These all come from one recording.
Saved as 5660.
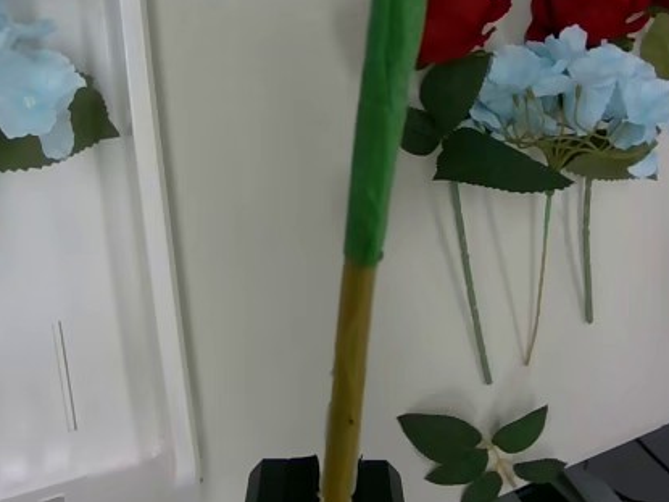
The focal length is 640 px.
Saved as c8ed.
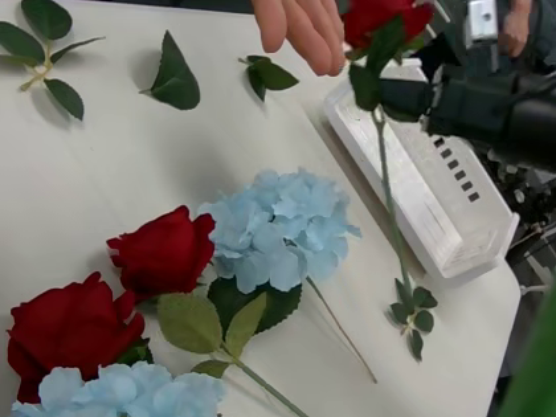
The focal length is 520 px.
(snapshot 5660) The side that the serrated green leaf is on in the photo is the right.
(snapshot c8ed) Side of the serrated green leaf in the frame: left.
